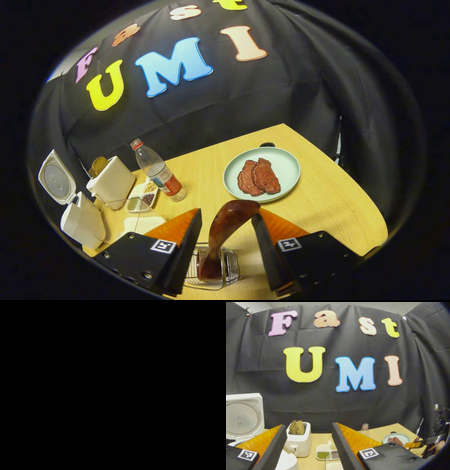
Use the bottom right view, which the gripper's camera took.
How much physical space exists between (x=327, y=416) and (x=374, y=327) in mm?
1072

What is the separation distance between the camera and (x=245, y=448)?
0.192 ft

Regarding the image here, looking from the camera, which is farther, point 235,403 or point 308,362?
point 308,362

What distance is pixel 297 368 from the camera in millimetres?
833

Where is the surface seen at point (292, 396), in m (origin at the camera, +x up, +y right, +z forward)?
(-0.103, -0.369, 0.840)

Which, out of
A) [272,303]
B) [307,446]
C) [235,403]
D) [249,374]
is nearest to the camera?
[235,403]

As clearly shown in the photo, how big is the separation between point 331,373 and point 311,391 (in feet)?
0.78

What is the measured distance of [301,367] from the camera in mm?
843

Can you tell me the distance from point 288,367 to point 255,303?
6.288 feet

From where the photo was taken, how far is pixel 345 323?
34.88 inches

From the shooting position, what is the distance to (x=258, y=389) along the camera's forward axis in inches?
30.16

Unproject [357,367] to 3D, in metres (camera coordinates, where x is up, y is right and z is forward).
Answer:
(0.172, 0.171, 0.918)

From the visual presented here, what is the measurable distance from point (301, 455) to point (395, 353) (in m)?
1.23

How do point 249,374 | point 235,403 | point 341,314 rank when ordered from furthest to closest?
point 341,314
point 249,374
point 235,403

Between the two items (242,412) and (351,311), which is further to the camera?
(351,311)

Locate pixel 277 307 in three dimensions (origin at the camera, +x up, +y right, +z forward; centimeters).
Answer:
(218.9, -129.1, 164.2)

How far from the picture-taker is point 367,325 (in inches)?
36.20

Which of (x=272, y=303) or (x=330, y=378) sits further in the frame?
(x=272, y=303)

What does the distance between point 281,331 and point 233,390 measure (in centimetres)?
79.7

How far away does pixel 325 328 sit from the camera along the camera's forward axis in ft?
2.83

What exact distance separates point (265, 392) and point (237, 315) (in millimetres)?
1052

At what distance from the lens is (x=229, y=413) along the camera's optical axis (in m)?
0.26

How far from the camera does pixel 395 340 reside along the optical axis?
955 millimetres
